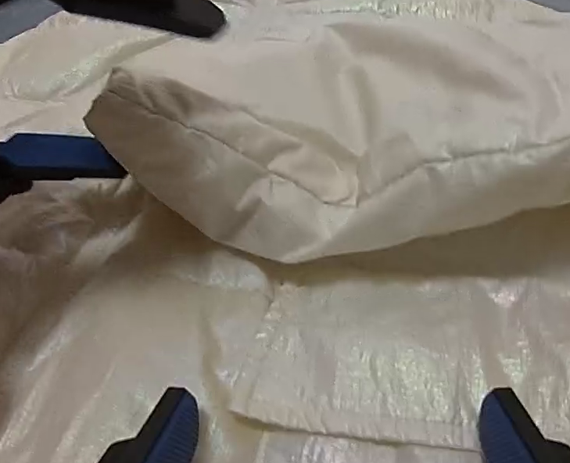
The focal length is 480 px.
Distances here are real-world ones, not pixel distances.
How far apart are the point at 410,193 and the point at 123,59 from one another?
0.864ft

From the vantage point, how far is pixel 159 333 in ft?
0.50

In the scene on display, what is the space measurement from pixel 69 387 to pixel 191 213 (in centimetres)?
7.4

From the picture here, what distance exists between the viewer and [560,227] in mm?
160

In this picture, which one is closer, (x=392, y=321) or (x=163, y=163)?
(x=392, y=321)

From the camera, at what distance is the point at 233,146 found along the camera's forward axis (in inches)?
6.31

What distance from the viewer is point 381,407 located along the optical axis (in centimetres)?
12.2

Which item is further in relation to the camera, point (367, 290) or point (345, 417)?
point (367, 290)

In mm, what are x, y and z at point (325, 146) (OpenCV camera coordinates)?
(13, -29, 162)

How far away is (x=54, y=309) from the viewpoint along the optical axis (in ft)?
0.54

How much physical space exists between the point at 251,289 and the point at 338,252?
0.03 metres

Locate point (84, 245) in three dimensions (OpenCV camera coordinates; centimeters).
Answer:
(-8.4, 0.5, 19.0)

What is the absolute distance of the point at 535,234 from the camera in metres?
0.16

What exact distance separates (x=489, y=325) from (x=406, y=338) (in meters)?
0.03

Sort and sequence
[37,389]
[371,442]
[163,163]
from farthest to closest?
[163,163], [37,389], [371,442]

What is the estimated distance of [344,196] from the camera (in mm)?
155

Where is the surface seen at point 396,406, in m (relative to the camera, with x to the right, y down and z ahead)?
(0.030, 0.047, 0.121)

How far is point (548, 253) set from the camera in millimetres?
152

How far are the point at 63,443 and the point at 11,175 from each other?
4.05 inches

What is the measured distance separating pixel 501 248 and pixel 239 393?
102 millimetres

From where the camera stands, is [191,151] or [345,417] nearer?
[345,417]

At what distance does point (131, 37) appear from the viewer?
0.34 metres

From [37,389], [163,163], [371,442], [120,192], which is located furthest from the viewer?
[120,192]
